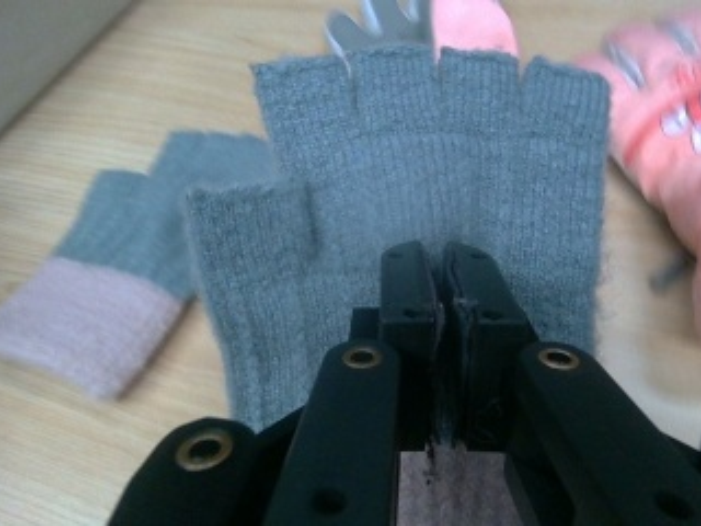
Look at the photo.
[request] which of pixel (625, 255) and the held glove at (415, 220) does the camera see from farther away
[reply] Pixel (625, 255)
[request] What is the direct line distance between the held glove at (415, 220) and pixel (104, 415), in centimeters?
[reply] 17.6 centimeters
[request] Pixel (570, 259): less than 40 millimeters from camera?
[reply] No
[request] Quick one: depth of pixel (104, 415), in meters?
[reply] 0.210 meters
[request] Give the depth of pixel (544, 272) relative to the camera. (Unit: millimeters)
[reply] 102 millimeters
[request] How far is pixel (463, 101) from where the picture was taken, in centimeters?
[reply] 11.2 centimeters
